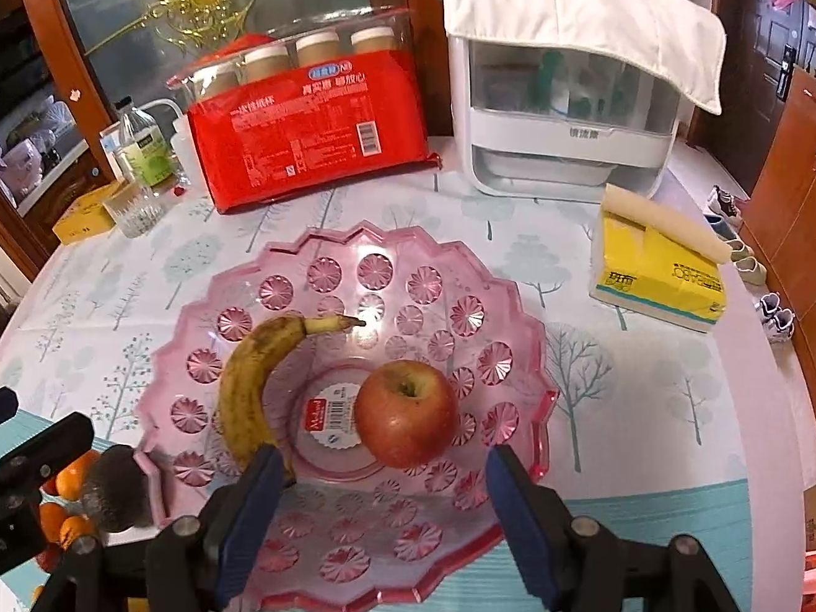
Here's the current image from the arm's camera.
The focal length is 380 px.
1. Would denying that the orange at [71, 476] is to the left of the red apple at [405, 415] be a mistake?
yes
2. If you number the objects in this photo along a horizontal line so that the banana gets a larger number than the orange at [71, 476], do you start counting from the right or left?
left
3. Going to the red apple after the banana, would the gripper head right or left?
right
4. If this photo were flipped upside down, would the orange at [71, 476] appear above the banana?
yes
